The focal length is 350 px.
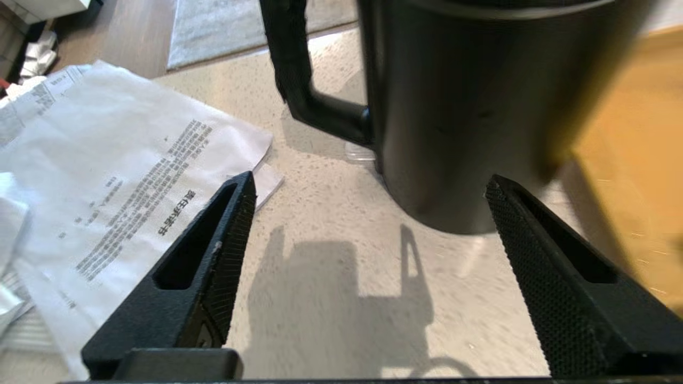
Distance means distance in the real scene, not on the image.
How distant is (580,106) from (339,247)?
0.179 metres

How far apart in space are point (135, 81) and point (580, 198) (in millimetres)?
459

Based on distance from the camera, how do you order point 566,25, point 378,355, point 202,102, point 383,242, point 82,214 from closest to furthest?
point 566,25, point 378,355, point 383,242, point 82,214, point 202,102

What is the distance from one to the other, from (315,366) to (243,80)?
0.292 m

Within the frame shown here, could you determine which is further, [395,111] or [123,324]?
[395,111]

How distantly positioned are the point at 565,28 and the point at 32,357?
404 millimetres

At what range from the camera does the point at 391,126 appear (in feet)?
0.628

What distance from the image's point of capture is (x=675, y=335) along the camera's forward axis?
63 mm

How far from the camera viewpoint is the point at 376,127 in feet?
0.703

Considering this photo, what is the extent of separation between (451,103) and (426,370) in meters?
0.167

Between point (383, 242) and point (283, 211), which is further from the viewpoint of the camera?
point (283, 211)

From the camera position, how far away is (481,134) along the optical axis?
158 millimetres

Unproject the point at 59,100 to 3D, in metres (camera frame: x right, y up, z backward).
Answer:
(-0.332, 0.112, -0.404)

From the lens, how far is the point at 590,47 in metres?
0.117

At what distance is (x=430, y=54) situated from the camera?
13.1 centimetres

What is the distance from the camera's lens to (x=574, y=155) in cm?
24.4

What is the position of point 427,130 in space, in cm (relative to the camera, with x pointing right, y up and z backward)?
(4.3, 3.2, -17.1)

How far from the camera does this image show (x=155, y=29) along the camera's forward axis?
201.1 cm

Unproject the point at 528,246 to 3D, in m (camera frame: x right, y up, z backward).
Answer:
(0.052, -0.014, -0.096)

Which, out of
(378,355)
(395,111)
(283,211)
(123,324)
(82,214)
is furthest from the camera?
(82,214)

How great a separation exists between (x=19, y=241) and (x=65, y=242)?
0.167 ft

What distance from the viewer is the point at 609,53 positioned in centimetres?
12.4

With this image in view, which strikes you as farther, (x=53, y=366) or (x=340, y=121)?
(x=53, y=366)
